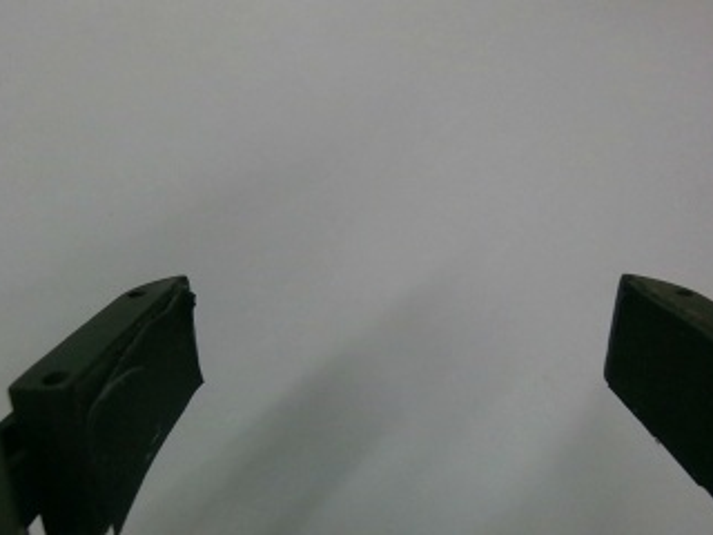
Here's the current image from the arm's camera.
depth reading for the spot at (502,108) (meters): 0.225
deeper of the spot at (513,119) and the spot at (123,382): spot at (513,119)
the spot at (640,141) depth (from camera) (meters): 0.221
